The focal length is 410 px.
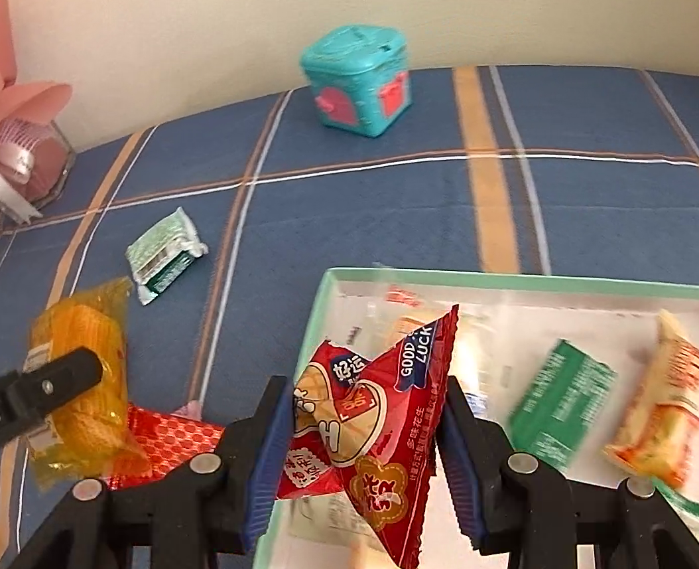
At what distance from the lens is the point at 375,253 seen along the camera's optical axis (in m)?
0.29

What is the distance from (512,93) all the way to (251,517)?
0.42 meters

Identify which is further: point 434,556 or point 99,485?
point 434,556

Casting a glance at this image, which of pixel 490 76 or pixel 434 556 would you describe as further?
pixel 490 76

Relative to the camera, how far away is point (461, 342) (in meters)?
0.19

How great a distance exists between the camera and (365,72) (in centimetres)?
30.4

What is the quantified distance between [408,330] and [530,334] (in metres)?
0.09

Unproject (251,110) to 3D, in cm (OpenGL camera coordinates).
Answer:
(-11.5, 20.3, -43.8)

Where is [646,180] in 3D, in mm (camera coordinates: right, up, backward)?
(251, 87, -270)

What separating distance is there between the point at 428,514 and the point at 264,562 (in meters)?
0.09

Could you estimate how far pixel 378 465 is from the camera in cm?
10.2

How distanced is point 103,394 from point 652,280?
0.34 meters

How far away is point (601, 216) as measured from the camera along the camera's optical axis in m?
0.26

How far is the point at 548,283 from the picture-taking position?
22.8cm

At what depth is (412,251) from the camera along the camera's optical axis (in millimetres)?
286

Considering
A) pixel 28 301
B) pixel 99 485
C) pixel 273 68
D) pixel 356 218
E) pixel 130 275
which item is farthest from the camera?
pixel 273 68

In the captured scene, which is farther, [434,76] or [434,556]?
[434,76]

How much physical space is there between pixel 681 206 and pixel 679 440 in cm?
20.8

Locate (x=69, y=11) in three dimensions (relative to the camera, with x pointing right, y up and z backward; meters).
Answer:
(-0.385, 0.368, -0.363)

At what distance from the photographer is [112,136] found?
0.54 m

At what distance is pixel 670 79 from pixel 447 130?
32.3 centimetres

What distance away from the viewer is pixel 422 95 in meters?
0.39

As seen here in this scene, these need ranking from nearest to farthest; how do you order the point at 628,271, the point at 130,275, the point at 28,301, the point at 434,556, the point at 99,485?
the point at 99,485 → the point at 434,556 → the point at 628,271 → the point at 130,275 → the point at 28,301
